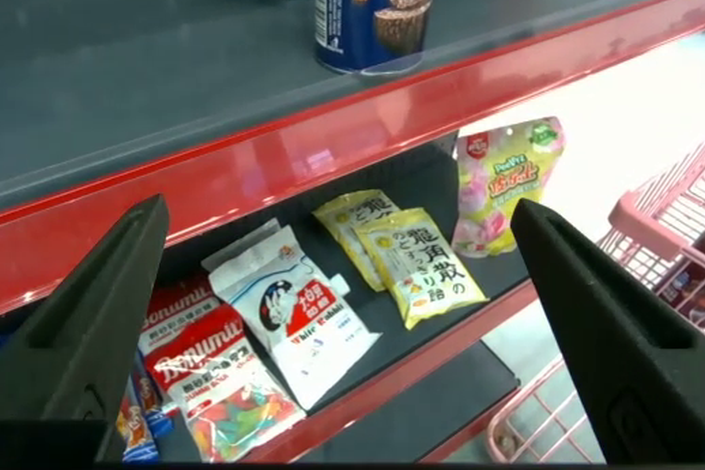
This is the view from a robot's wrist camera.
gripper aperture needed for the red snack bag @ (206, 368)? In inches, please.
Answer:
4.1
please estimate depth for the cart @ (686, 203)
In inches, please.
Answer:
28.1
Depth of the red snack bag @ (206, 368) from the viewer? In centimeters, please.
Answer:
52.4
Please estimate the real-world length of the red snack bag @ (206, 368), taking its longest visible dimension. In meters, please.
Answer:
0.163
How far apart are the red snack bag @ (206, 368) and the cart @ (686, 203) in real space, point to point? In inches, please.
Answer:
30.3
